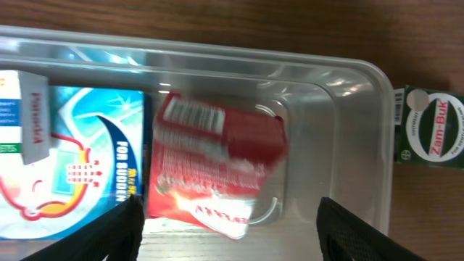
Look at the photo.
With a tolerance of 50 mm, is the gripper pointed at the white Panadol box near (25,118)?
No.
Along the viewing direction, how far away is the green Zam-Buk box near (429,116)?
~187 mm.
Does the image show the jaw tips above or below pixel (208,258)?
Above.
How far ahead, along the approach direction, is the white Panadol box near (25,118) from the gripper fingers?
~45 mm.
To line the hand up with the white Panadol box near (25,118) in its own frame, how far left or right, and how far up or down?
Left by 112 mm and up by 24 mm.
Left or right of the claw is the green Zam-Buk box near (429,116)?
Right.
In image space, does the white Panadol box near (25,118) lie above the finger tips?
Yes.
